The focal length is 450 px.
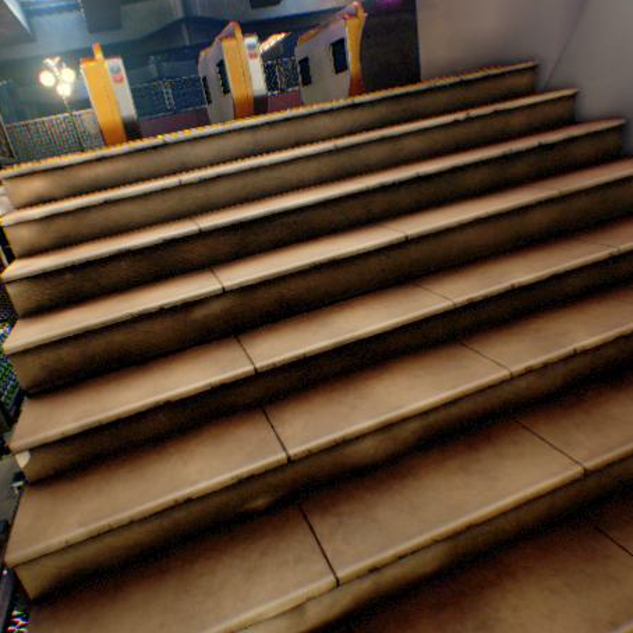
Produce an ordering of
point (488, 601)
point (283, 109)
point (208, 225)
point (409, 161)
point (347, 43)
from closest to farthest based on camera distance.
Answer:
point (488, 601) → point (208, 225) → point (409, 161) → point (347, 43) → point (283, 109)

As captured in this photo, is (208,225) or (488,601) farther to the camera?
(208,225)

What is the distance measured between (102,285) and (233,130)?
139 centimetres

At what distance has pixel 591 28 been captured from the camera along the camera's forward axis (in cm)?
323

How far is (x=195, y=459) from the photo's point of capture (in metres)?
1.74

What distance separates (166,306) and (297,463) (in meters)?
0.93

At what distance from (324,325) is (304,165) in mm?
1208

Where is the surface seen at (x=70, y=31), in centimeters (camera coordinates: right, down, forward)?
(-1593, -1846, 2647)

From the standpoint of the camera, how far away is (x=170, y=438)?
74.0 inches

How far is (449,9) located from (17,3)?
2931 centimetres

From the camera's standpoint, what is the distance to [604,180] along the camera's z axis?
286 centimetres

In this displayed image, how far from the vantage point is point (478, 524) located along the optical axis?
1.73 meters

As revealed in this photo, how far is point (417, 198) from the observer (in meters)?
2.84

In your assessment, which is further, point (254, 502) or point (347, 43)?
point (347, 43)

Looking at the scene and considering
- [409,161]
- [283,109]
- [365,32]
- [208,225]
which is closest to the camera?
[208,225]

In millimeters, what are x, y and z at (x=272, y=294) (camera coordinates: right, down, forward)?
(-236, -114, 2276)

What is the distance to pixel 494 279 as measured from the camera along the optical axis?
7.93ft

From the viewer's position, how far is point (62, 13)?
2595cm

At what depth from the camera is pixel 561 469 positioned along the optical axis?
1821mm

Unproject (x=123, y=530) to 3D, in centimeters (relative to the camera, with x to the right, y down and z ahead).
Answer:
(-71, 78, 158)

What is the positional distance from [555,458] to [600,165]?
225cm

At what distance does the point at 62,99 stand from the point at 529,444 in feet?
200

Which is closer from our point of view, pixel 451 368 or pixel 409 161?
pixel 451 368
